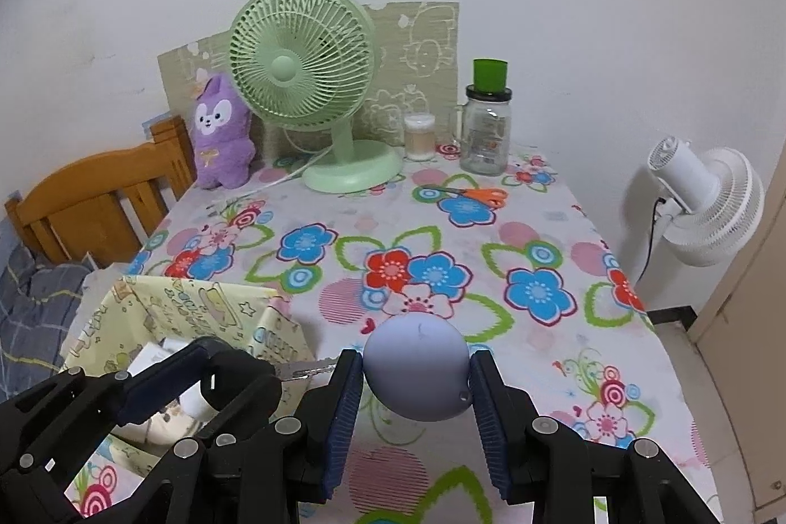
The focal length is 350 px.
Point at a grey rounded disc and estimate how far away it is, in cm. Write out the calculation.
Pixel: (416, 358)
Opposite edges: (413, 312), (419, 420)
Size in the image = √((419 - 413)² + (420 - 312)²) = 108 px
Real size ≈ 4.0 cm
Distance = focal length × real size / size in the image = 350 × 4.0 / 108 = 13.0 cm
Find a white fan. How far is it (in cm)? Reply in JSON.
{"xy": [693, 181], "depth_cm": 49.7}
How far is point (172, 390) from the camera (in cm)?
11.7
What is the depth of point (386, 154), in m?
0.559
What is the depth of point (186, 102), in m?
0.530
